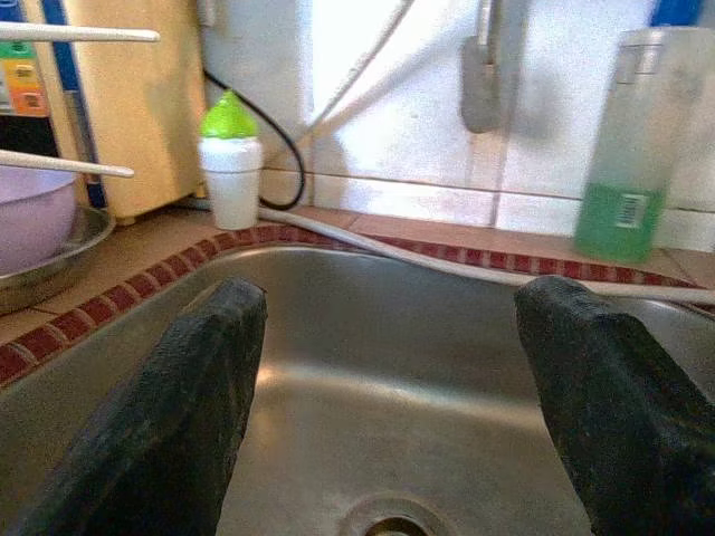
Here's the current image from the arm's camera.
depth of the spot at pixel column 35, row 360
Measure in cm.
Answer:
23.5 cm.
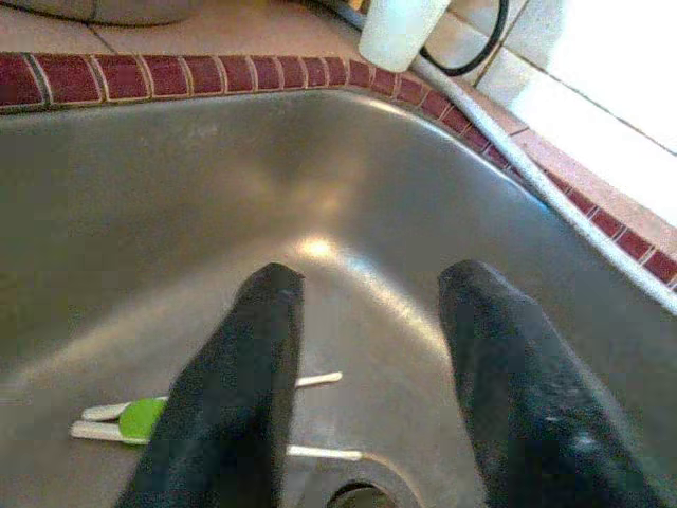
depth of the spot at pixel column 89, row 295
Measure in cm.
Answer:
20.8 cm.
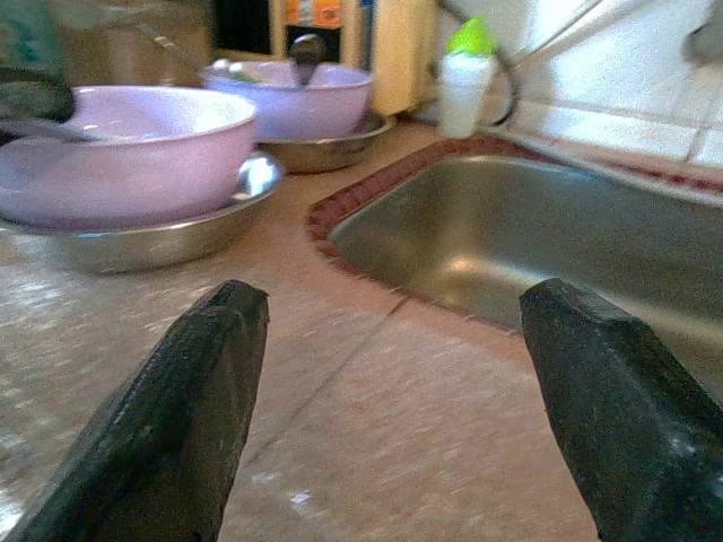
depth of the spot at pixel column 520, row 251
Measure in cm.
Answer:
50.0 cm.
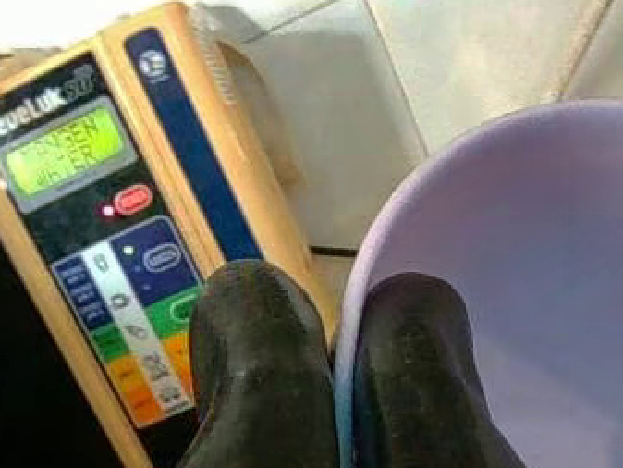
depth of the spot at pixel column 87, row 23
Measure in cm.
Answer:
51.5 cm.
